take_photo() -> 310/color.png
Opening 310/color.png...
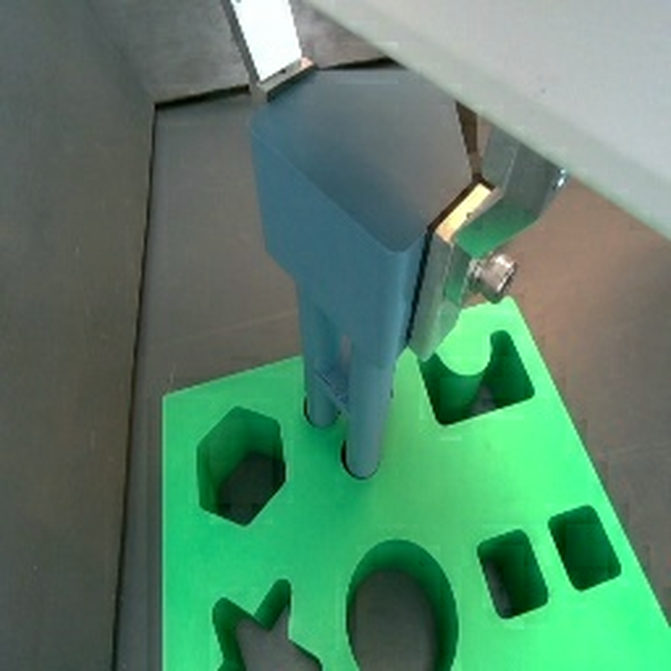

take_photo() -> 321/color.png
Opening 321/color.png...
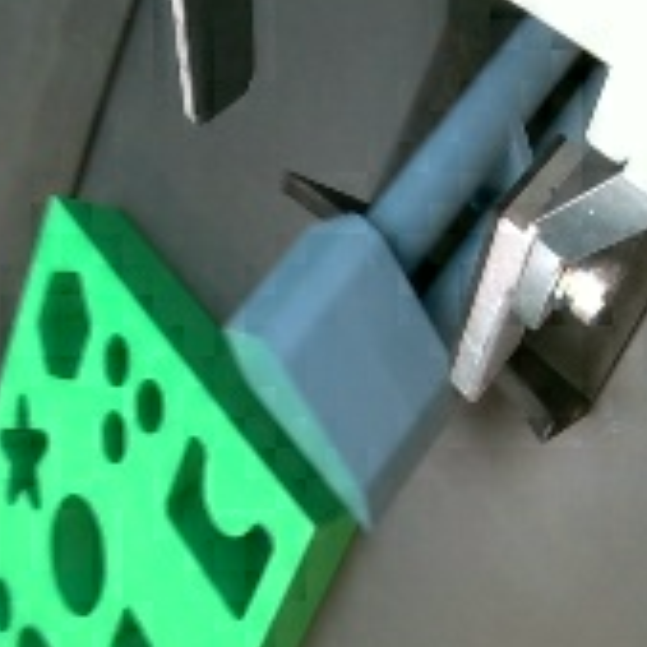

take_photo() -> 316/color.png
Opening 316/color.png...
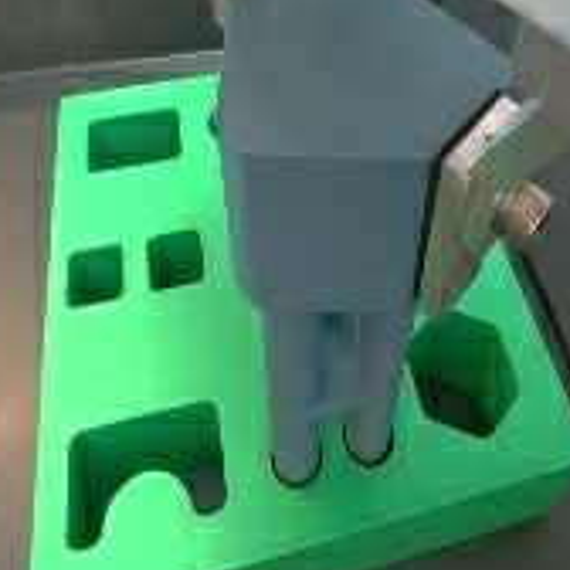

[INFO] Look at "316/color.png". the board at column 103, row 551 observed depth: 21 cm
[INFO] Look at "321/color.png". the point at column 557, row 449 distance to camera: 25 cm
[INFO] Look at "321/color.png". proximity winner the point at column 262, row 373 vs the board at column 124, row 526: The point at column 262, row 373
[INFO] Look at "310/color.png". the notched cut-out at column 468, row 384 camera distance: 25 cm
